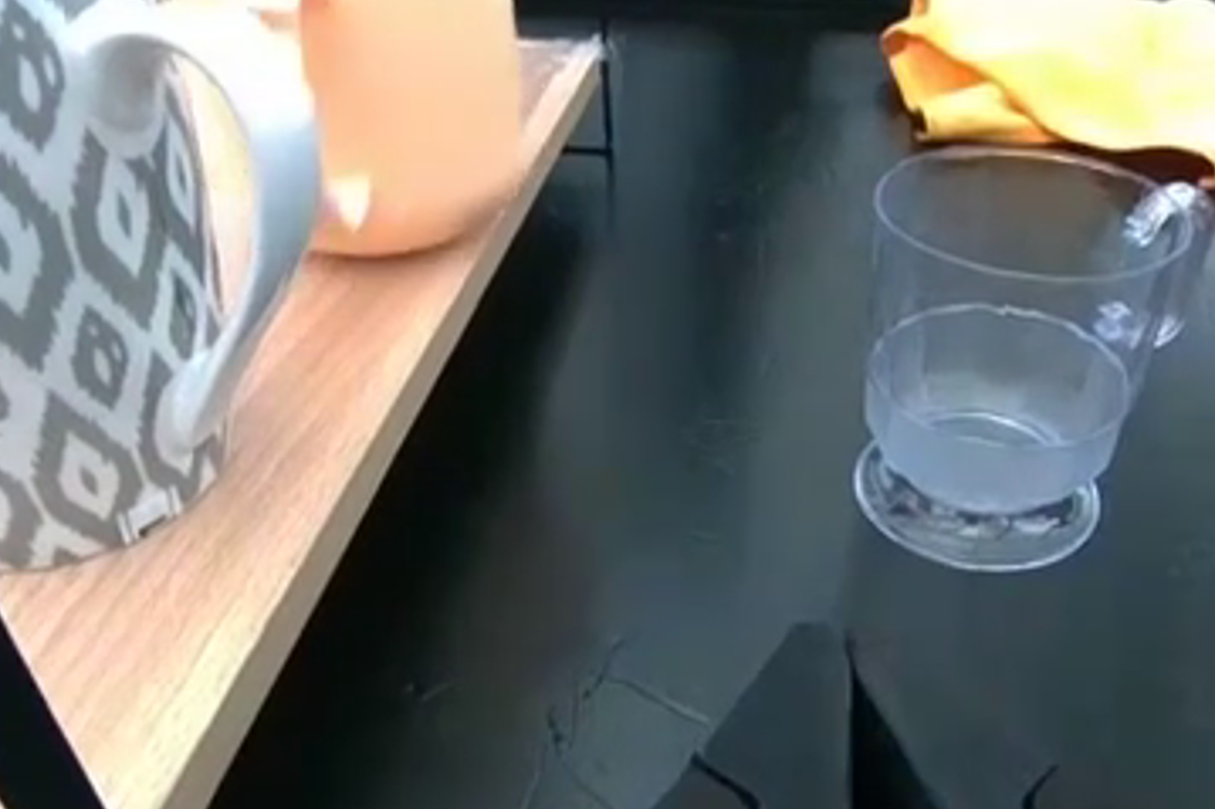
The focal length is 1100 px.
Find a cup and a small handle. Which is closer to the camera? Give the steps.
Cup: pixel (1040, 248), depth ≈ 27.5 cm
Small handle: pixel (130, 35), depth ≈ 16.0 cm
Depths: 16.0 < 27.5
Answer: small handle
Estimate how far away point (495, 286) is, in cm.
38.3
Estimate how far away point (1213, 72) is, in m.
0.52
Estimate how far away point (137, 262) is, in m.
0.18
